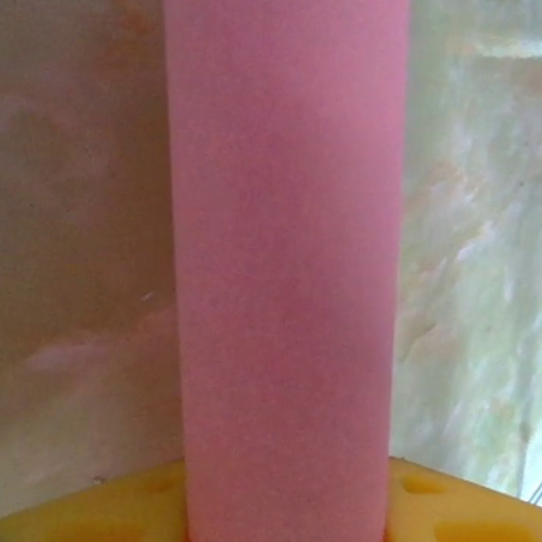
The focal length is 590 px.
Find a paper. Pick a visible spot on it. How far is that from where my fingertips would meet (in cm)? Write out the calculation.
Where the fingertips would meet: at (287, 448), depth ≈ 9.5 cm
Paper: at (289, 204), depth ≈ 4.8 cm
Forward = object depth − fingertip depth = 4.8 − 9.5 = -4.7 cm
Right of the fingertips ≈ 0.0 cm
Down from the fingertips ≈ -3.5 cm
Total distance = √(forward² + right² + down²) = √((-4.7)² + 0.0² + (-3.5)²) = 5.9 cm
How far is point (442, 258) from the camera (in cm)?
22.6
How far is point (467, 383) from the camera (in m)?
0.288
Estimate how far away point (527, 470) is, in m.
0.458
